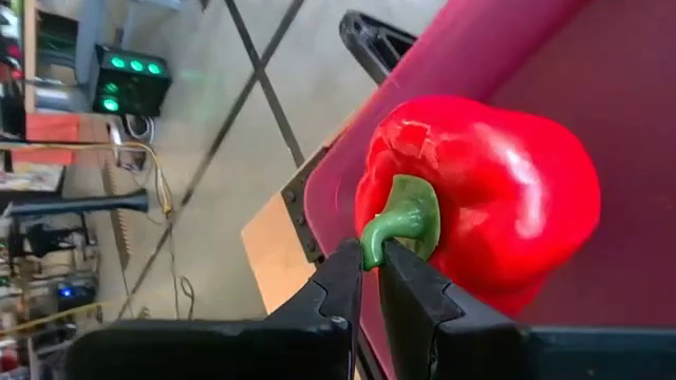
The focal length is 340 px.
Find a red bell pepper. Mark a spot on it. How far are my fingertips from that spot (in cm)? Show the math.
Where the fingertips would meet: at (373, 253), depth ~ 11.0 cm
Red bell pepper: at (486, 201), depth ~ 9.7 cm
Ahead = object depth - fingertip depth = 9.7 - 11.0 = -1.3 cm
Right of the fingertips ~ 3.1 cm
Down from the fingertips ~ -1.7 cm
Distance = sqrt(ahead**2 + right**2 + down**2) = sqrt((-1.3)**2 + 3.1**2 + (-1.7)**2) = 3.8 cm
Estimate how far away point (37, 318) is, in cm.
381.3
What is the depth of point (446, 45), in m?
0.119
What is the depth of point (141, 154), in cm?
331.2
